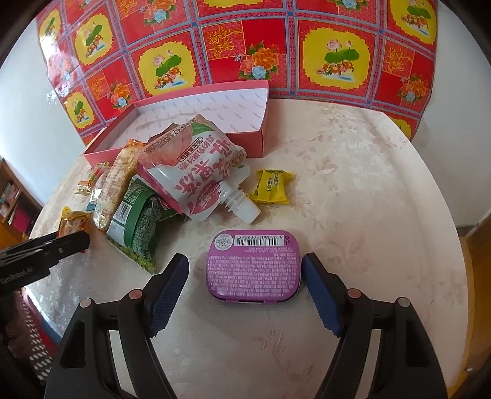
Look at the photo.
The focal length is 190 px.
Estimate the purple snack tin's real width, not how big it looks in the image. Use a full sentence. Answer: In reality, the purple snack tin is 2.2 inches wide.
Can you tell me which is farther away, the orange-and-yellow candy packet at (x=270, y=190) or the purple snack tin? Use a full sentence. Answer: Measured from the camera, the farther of the orange-and-yellow candy packet at (x=270, y=190) and the purple snack tin is the orange-and-yellow candy packet.
